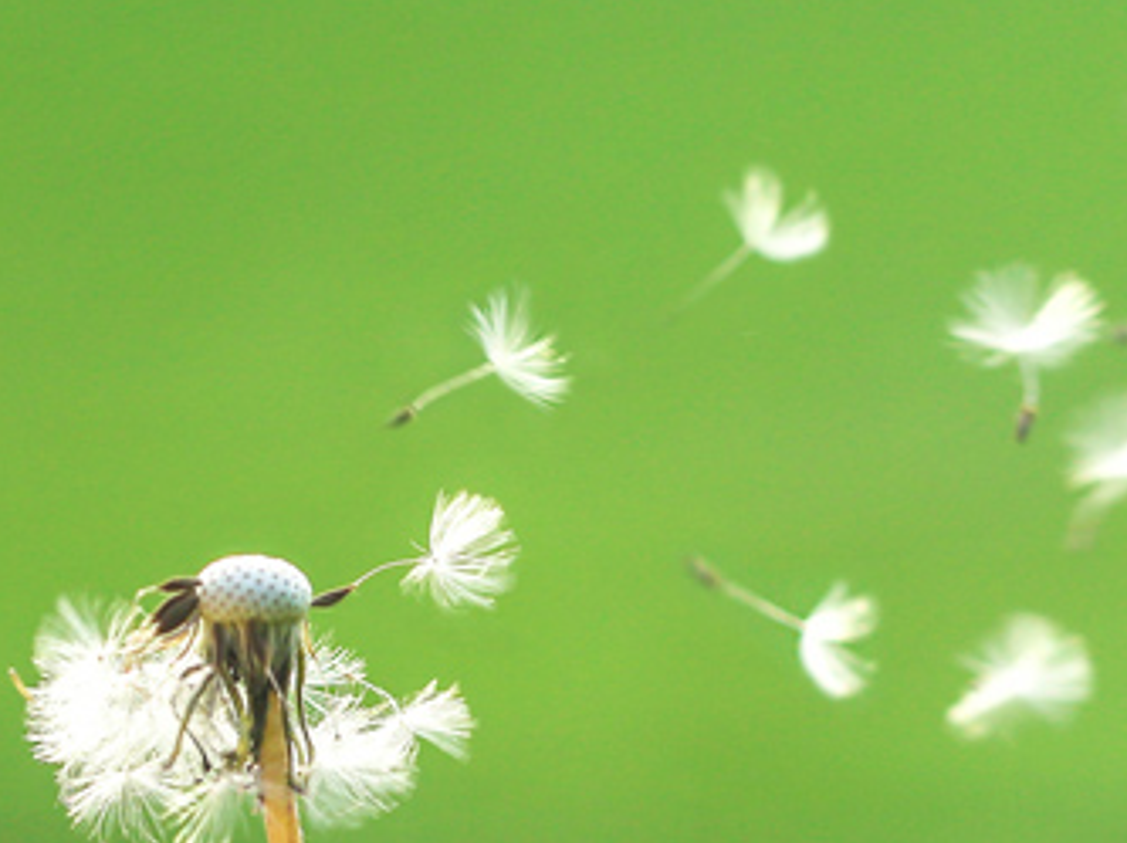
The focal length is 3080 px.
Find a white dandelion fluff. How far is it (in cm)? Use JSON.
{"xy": [218, 709], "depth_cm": 24.1}
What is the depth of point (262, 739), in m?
0.236
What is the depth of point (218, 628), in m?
0.233
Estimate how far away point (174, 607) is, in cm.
23.5
